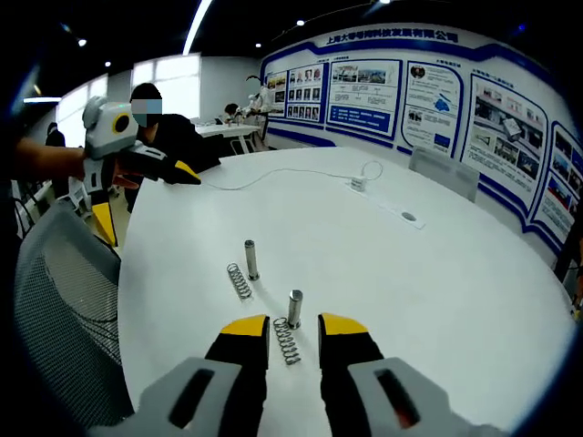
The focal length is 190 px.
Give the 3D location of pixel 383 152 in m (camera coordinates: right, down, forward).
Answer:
(1.099, -0.902, 2.070)

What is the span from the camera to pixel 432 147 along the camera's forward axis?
1522 millimetres

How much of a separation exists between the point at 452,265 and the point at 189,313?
436mm

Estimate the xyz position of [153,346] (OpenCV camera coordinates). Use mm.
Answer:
(-155, 133, 136)

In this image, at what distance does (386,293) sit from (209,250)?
0.268m

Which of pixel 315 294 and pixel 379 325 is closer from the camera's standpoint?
pixel 379 325

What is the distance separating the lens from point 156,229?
1.020ft

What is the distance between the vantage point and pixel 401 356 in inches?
5.90

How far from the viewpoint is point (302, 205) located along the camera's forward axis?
0.420 meters

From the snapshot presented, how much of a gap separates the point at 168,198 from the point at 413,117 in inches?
89.47

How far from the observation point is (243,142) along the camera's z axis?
6.661ft

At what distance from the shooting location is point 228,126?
2.342m

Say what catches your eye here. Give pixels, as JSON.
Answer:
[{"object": "mesh chair", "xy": [55, 310]}]

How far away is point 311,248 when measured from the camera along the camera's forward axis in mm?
301

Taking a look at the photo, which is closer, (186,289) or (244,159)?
(186,289)

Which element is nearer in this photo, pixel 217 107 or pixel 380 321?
pixel 380 321

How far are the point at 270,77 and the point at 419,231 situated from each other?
182.88 inches

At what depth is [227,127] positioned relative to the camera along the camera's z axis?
2.102 meters
